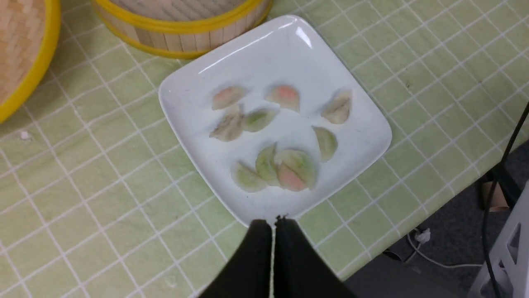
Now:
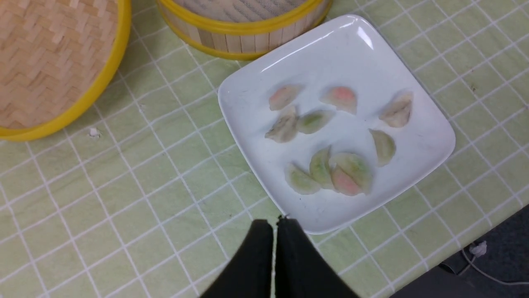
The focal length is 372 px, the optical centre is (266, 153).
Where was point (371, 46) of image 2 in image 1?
[310, 46]
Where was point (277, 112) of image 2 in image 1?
[222, 111]
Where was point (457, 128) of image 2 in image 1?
[394, 123]
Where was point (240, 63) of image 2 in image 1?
[181, 62]
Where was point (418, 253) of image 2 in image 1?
[361, 243]
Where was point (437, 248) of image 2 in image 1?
[377, 238]
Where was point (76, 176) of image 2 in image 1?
[7, 184]
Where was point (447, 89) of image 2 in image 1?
[384, 86]
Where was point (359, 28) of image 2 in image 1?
[299, 28]
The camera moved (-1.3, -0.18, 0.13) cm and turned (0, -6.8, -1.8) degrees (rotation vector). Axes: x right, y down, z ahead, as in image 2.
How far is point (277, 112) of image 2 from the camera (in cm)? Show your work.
In image 1: (222, 111)
Lens distortion: small
With the camera's turn undone = (222, 111) rotated by (0, 6.8, 1.8) degrees = (268, 111)
Disparity in x = 268 - 277 = -9 px, too small to triangulate
Depth by eye ≈ 47.8 cm
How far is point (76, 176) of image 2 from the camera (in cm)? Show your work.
In image 1: (7, 184)
Lens distortion: small
With the camera's turn undone = (7, 184) rotated by (0, 6.8, 1.8) degrees = (67, 175)
Disparity in x = 67 - 76 = -9 px, too small to triangulate
Depth by eye ≈ 46.3 cm
